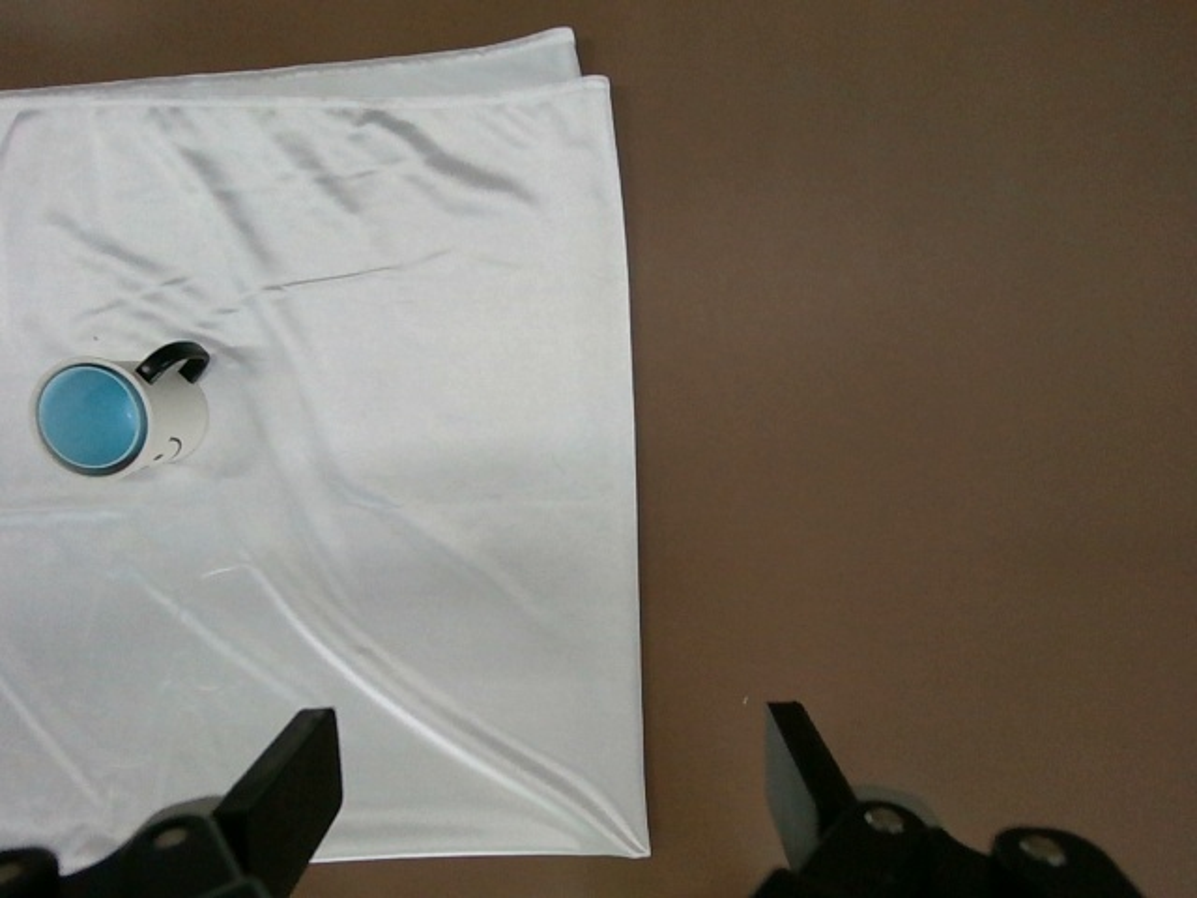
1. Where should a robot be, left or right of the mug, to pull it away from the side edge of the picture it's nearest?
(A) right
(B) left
(A)
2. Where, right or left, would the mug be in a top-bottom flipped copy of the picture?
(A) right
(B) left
(B)
